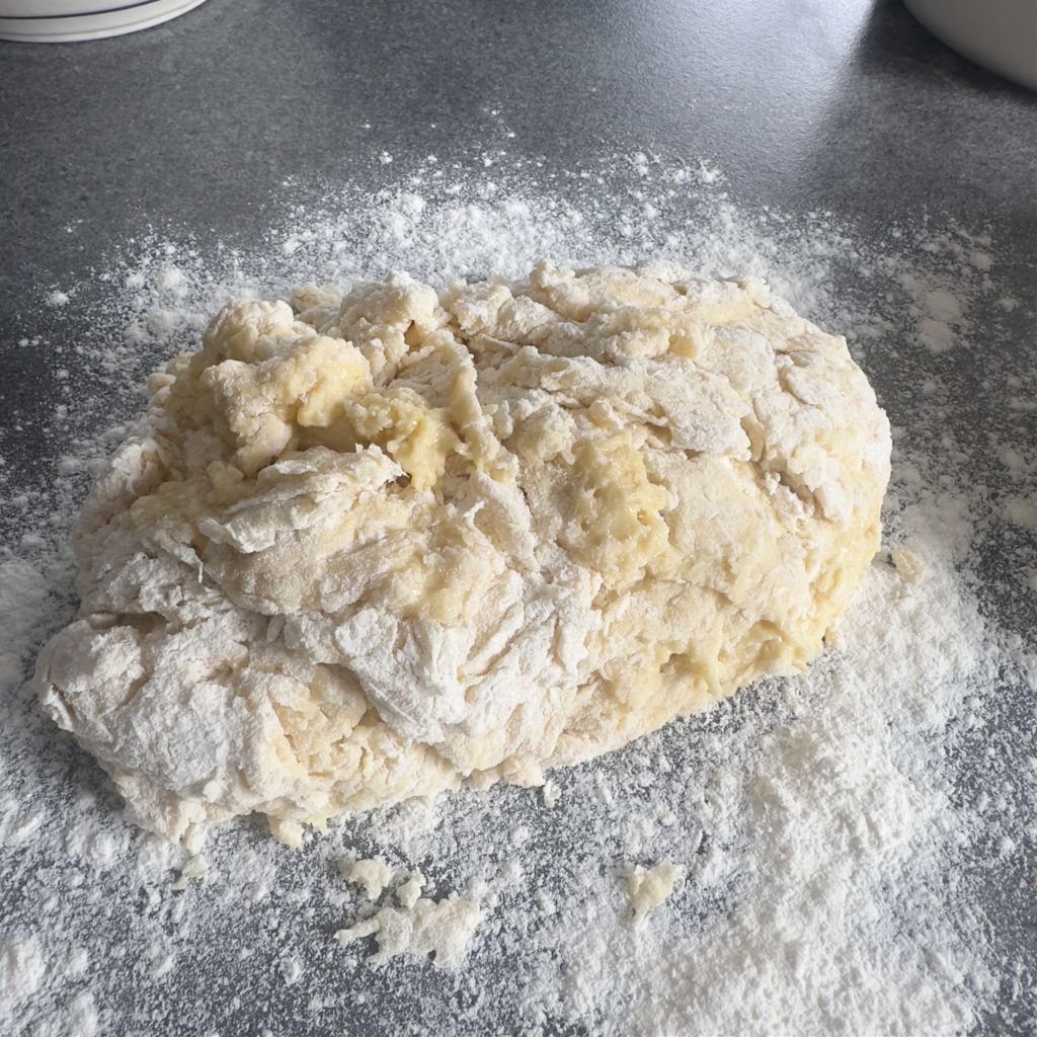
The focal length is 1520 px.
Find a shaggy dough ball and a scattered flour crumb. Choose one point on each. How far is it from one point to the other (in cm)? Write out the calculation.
Shaggy dough ball: at (461, 537), depth ≈ 38.2 cm
Scattered flour crumb: at (420, 931), depth ≈ 38.7 cm
Offset across the image ≈ 10.0 cm
Depth offset = 38.7 - 38.2 = 0.5 cm
Straight-line distance = sqrt(offset across the image^2 + depth offset^2) = sqrt(10.0^2 + 0.5^2) = 10.0 cm
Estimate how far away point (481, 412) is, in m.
0.395
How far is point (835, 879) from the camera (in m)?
0.398
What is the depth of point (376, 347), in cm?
41.8
